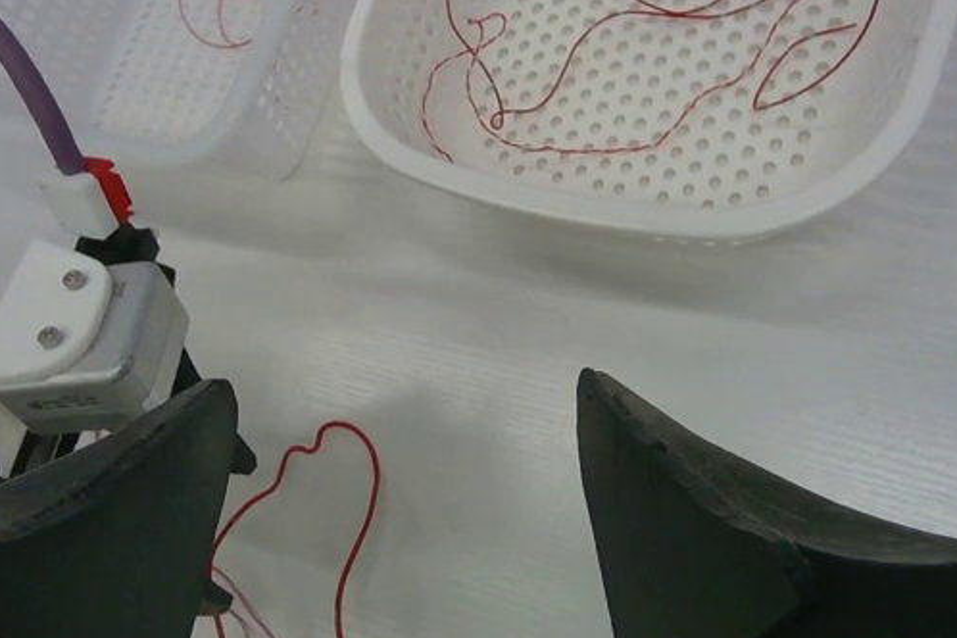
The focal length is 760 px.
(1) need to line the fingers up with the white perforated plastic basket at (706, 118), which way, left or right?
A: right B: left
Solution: A
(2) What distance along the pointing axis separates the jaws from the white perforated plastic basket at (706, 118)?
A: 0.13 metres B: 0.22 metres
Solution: B
